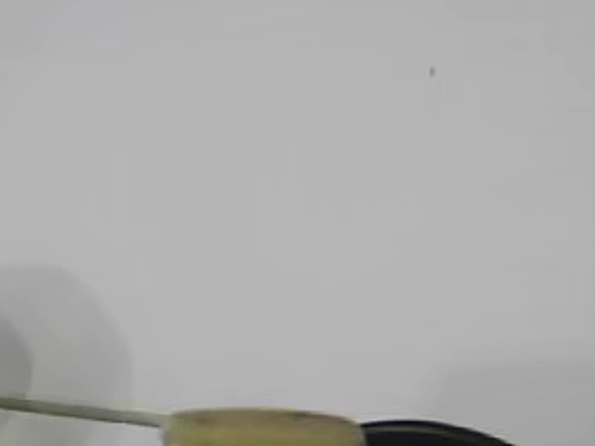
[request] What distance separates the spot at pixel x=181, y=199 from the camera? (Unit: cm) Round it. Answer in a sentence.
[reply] The spot at pixel x=181, y=199 is at a depth of 42 cm.
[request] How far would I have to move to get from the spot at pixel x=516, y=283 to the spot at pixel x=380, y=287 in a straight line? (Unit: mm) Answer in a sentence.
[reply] Measured point to point, the spot at pixel x=516, y=283 and the spot at pixel x=380, y=287 are 46 mm apart.
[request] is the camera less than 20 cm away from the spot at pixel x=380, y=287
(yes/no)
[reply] no
